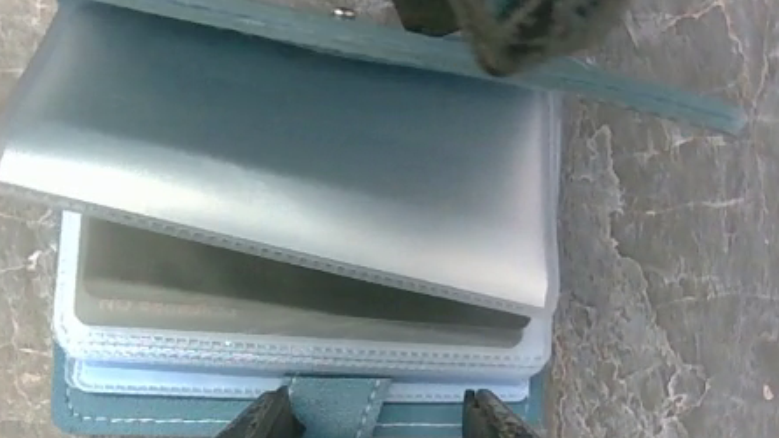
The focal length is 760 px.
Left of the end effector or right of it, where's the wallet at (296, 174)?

left

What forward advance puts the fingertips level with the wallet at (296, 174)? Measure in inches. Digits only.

0.4

